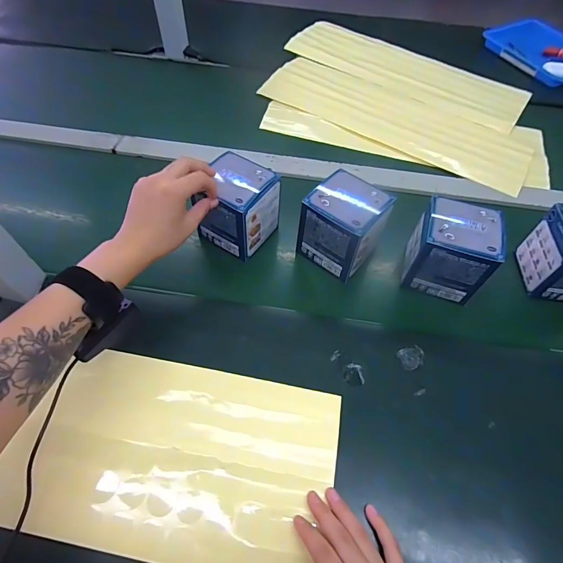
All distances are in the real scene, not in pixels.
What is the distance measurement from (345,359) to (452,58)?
842 mm

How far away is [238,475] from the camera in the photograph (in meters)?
0.331

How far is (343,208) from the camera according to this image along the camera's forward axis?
40.5cm

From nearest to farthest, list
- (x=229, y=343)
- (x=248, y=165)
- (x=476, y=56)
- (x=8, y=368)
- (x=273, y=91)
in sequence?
(x=8, y=368) → (x=248, y=165) → (x=229, y=343) → (x=273, y=91) → (x=476, y=56)

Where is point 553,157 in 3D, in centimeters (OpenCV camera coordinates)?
(63.5, -28.9, 83.4)

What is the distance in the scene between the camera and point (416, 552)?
30.0 centimetres

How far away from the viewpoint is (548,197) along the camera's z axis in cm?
54.9

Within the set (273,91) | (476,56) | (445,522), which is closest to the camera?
(445,522)

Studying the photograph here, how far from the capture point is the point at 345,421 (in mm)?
362

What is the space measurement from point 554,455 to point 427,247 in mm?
236

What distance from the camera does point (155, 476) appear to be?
13.04 inches

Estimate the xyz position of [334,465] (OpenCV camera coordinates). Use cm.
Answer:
(5.0, 17.5, 33.9)

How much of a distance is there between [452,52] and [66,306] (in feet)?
3.241

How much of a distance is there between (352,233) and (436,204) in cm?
11.1

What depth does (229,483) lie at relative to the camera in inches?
12.90

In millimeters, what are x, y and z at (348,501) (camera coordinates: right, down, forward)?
(61, 199, 322)

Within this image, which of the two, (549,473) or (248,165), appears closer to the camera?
(549,473)

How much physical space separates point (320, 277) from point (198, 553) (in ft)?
1.227

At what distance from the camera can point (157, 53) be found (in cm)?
76.6

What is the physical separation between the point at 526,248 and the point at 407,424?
29.6cm

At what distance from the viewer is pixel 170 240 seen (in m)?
0.359

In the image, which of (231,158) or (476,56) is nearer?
(231,158)

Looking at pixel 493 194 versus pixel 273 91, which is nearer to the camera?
pixel 493 194
